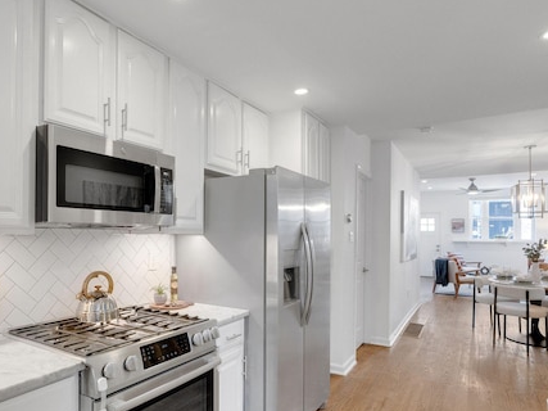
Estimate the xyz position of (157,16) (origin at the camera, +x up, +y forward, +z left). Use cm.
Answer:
(95, 196, 60)

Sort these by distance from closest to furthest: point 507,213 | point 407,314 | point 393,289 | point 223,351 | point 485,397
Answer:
point 223,351
point 485,397
point 393,289
point 407,314
point 507,213

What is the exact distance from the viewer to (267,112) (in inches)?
136

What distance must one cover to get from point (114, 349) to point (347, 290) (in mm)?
2944

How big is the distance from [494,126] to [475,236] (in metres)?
8.01

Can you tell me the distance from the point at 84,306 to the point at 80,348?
41cm

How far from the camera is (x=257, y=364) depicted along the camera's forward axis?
240 cm

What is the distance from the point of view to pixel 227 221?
2510mm

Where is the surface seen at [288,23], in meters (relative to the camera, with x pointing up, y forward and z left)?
(0.94, 2.10, -0.06)

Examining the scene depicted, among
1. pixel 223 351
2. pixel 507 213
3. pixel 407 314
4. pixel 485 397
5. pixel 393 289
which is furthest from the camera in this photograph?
pixel 507 213

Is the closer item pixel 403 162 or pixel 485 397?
pixel 485 397

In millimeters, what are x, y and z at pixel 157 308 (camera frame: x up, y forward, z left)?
(-638, 2285, 723)

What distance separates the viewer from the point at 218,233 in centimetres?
253

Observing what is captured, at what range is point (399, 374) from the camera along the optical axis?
157 inches

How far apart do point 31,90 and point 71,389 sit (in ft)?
4.02

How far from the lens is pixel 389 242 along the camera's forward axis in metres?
5.07

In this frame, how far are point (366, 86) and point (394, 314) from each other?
11.1ft

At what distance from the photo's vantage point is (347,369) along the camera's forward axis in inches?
156

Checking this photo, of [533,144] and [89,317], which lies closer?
[89,317]

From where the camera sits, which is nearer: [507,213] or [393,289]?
[393,289]

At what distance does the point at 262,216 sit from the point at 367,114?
6.15 feet

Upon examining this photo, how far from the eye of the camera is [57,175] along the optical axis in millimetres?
1555

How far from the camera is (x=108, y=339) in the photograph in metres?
1.60
